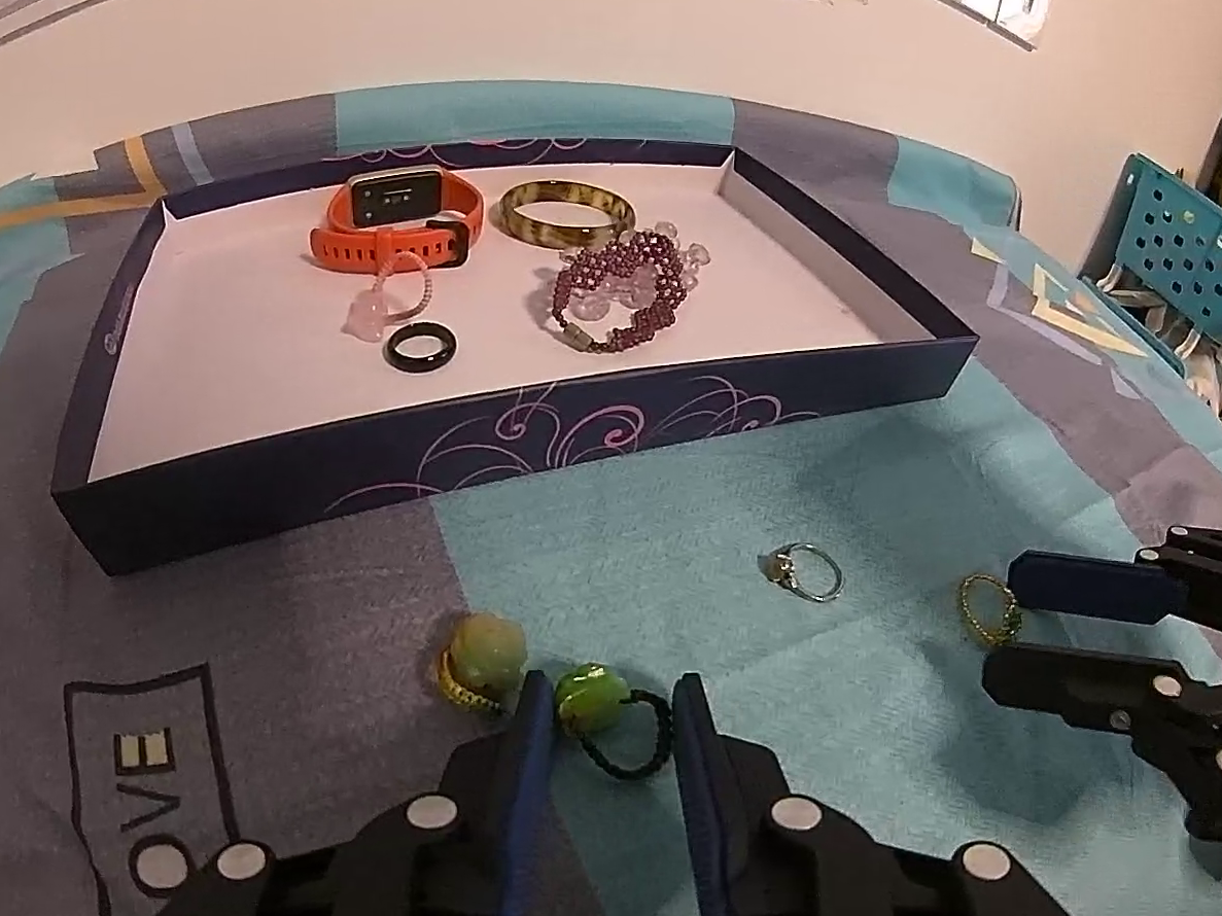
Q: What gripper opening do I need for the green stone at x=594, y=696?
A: 1.5 cm
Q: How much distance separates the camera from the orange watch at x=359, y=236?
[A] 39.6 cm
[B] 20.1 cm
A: B
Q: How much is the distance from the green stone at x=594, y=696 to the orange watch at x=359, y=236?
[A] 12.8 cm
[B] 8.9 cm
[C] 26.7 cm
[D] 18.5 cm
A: D
